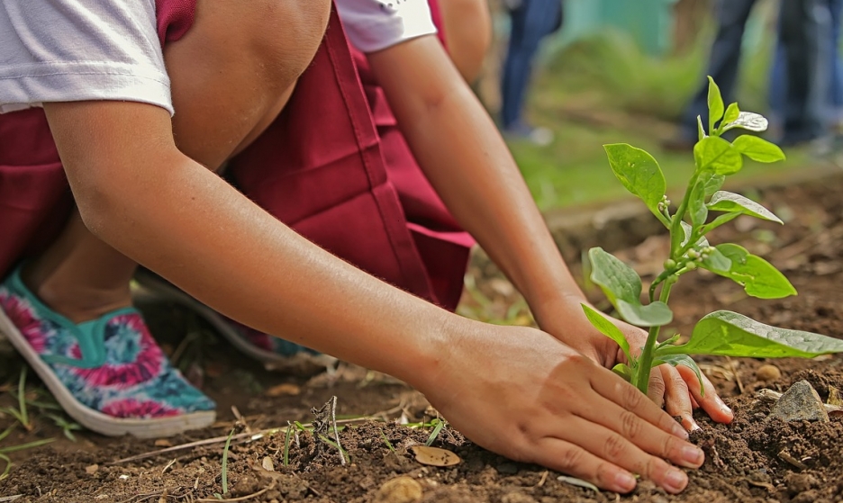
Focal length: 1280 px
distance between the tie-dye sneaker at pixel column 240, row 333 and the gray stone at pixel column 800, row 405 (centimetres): 42
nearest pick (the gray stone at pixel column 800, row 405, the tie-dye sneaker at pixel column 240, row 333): gray stone
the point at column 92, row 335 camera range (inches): 34
